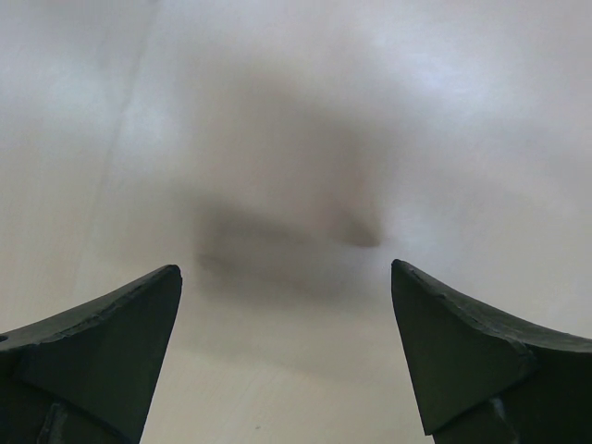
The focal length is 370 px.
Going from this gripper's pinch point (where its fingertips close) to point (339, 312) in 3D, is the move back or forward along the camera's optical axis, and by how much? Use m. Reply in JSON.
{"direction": "forward", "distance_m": 0.029}

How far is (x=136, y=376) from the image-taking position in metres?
0.108

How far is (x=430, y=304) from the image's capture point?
0.106 meters

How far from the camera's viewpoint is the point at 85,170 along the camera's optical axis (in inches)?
5.64

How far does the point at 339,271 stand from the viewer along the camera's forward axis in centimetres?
16.7

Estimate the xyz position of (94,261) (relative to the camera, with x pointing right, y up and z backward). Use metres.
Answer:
(-0.090, -0.016, -0.161)

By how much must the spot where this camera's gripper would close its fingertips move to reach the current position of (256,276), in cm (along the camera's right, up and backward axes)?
(-1.4, -0.4, -1.8)

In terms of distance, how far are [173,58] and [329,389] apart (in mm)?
177

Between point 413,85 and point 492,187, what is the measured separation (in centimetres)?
5.6

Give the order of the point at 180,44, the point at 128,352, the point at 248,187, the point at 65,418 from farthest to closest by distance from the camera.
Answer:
1. the point at 248,187
2. the point at 180,44
3. the point at 128,352
4. the point at 65,418

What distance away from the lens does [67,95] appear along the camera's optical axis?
131 millimetres

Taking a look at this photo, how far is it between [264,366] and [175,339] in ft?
0.157

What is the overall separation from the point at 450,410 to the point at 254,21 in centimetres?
13.1

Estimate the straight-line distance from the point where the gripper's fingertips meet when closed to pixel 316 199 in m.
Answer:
0.032

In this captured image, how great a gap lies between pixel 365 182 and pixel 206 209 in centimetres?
6.6

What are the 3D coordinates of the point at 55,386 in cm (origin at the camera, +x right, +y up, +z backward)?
(-4.9, -3.3, -7.3)

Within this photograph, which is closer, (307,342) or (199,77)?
(199,77)

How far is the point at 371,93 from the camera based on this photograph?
0.134 metres

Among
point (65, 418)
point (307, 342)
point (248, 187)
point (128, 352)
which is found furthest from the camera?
point (307, 342)

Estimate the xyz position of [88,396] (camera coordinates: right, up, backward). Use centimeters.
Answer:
(-4.9, -4.0, -8.4)

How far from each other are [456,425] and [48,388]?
91 mm

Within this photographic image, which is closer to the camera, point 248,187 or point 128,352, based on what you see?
point 128,352

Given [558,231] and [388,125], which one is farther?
[558,231]

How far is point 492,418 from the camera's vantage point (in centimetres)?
7.3

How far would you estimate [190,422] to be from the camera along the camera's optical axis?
0.209 metres

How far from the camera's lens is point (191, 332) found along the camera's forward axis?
7.10 inches

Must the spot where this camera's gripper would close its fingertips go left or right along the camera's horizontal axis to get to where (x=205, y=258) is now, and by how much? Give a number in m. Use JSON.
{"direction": "left", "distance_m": 0.036}
